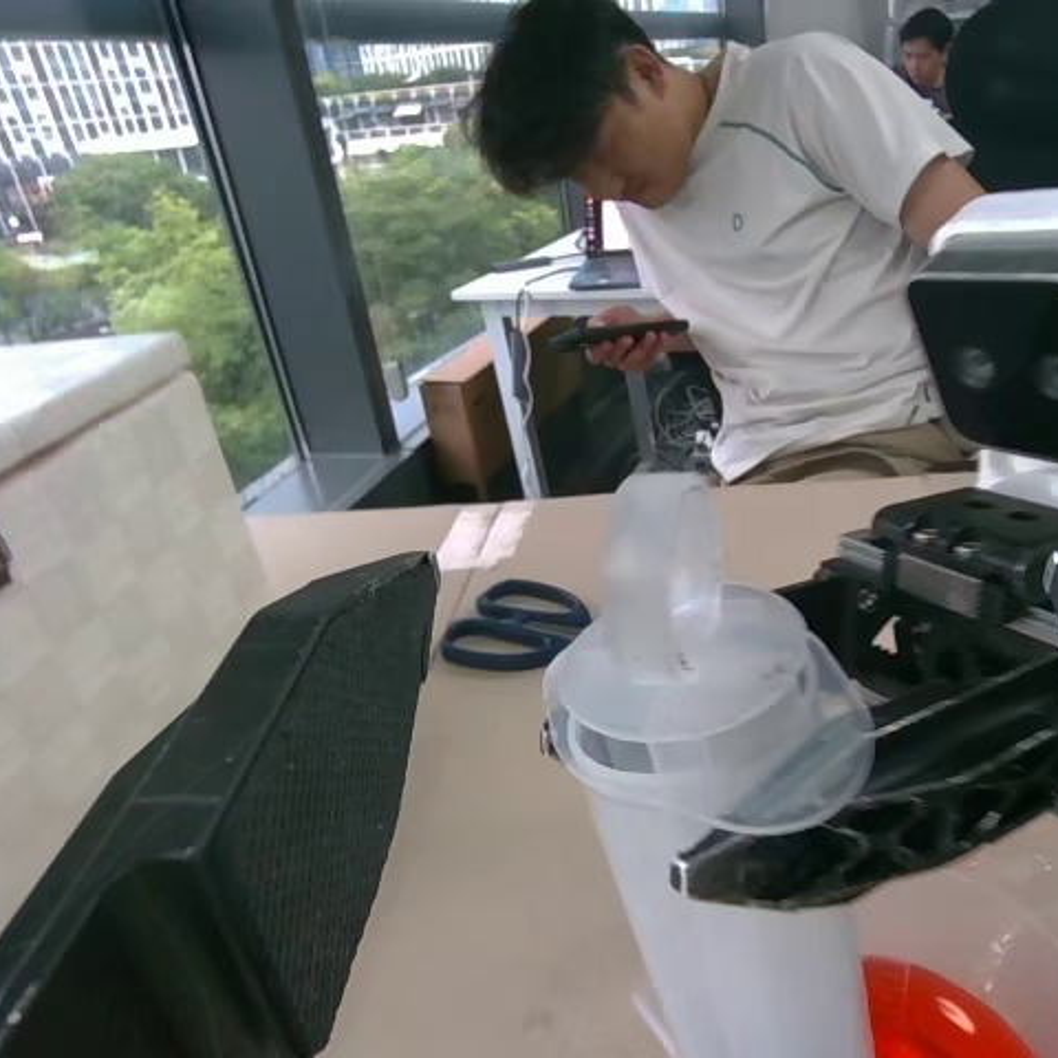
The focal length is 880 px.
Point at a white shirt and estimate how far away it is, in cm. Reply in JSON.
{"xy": [783, 254], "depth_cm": 98.3}
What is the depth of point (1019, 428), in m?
0.155
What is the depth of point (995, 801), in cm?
12.8
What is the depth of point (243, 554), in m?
0.486
